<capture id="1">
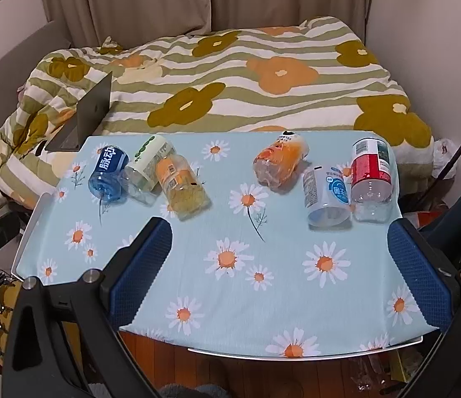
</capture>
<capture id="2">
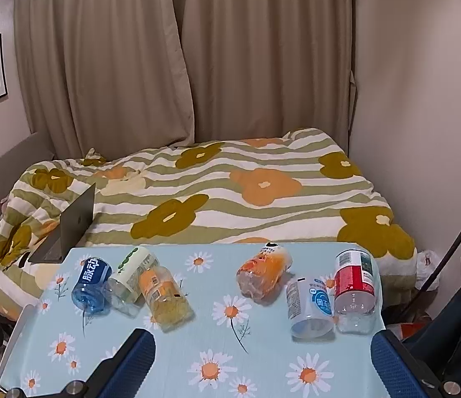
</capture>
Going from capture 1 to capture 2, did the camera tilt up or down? up
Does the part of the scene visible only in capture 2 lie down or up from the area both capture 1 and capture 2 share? up
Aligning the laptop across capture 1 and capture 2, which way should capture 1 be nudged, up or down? down
